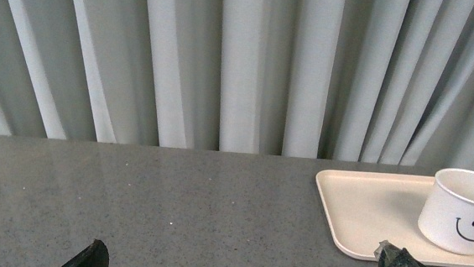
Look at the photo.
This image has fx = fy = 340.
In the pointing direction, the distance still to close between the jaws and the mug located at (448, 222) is 10 in.
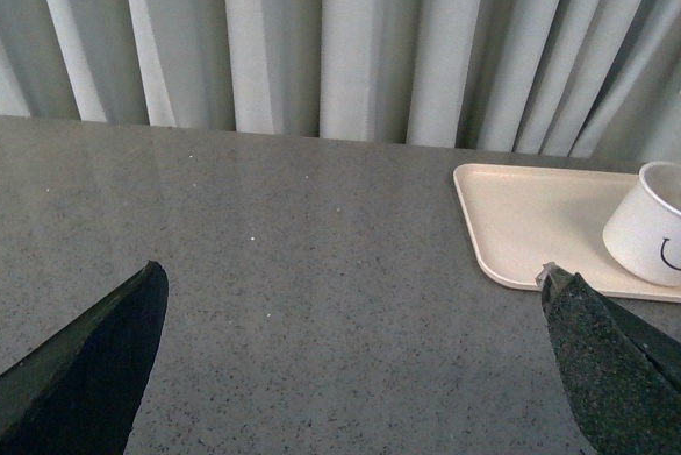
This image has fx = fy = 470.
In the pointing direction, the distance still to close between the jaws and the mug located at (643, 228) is 10 in.
